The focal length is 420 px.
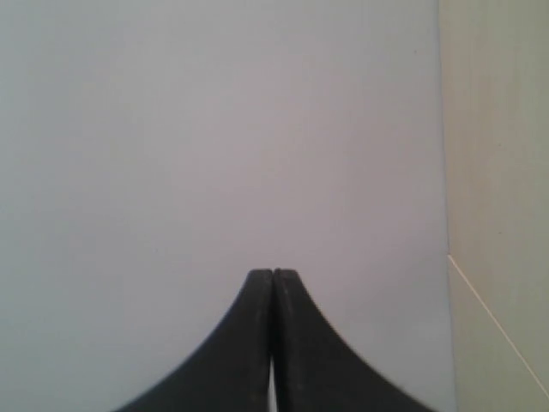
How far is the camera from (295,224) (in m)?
0.664

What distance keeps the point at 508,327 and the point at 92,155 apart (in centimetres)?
59.5

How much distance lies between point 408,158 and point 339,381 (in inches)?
24.08

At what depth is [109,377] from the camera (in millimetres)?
731

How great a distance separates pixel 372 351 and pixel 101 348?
0.462 metres

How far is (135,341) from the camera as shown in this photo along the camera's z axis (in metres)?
0.712

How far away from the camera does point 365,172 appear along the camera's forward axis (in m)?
0.644

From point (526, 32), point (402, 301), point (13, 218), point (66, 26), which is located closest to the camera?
point (526, 32)

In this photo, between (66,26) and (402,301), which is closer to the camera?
(66,26)

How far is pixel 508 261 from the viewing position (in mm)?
493

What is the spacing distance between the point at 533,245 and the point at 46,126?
616 mm

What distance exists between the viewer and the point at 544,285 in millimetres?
421

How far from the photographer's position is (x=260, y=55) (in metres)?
0.584

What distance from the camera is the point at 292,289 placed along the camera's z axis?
0.102 metres

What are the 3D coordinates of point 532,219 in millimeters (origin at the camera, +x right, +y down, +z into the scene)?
(258, 32, 424)

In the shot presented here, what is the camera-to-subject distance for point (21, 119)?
58.8 cm

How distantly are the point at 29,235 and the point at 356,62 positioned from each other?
1.790 feet

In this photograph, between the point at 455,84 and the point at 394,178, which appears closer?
the point at 455,84

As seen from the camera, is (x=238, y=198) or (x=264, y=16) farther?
(x=238, y=198)

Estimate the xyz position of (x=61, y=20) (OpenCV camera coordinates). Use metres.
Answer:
(-0.273, -0.215, 0.551)

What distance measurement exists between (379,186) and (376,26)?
23.2 cm

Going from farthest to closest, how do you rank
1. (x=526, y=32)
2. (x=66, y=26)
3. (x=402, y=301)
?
(x=402, y=301)
(x=66, y=26)
(x=526, y=32)

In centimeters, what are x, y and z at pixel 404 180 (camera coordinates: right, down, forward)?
(20.3, -1.0, 65.2)
